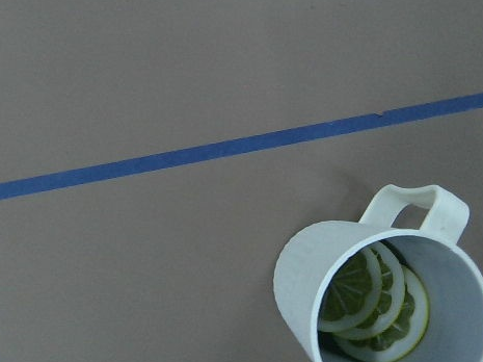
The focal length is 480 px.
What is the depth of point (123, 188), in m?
0.305
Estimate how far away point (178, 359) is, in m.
0.299
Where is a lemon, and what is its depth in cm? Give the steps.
Position in the image: (350, 299)
Endpoints: (334, 331), (373, 253)
Size in the image = sqrt((373 - 334)^2 + (331 - 253)^2) = 87 px
Actual size: about 4.9 cm
Depth = focal length * actual size / size in the image = 480 * 4.9 / 87 = 27.0 cm
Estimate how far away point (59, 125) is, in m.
0.306
